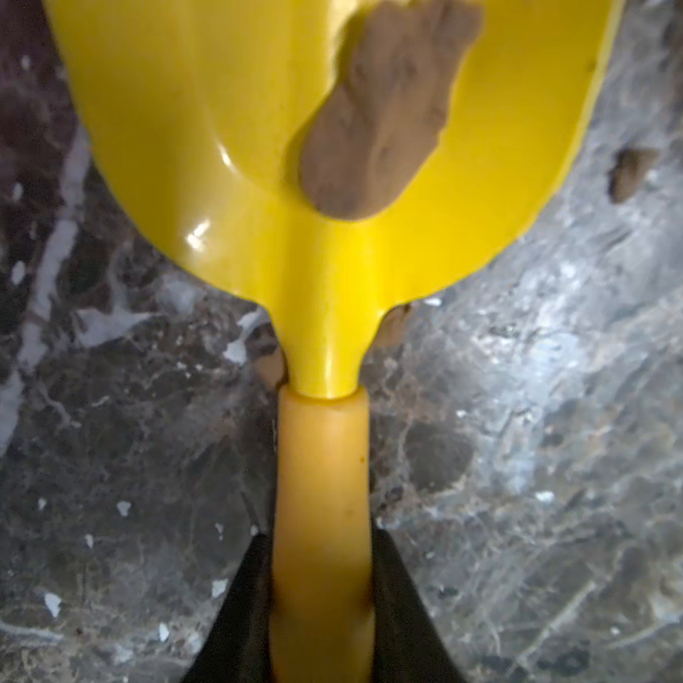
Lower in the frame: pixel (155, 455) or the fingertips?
The fingertips are lower in the frame.
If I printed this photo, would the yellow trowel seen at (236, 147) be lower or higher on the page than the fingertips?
The yellow trowel seen at (236, 147) is higher in the photo.
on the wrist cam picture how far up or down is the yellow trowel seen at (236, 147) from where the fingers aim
Just 3.3 inches up.
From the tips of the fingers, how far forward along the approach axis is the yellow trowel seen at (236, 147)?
Around 0.4 inches forward.
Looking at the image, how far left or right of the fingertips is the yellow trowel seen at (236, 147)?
Estimate: 0.5 inches to the left.
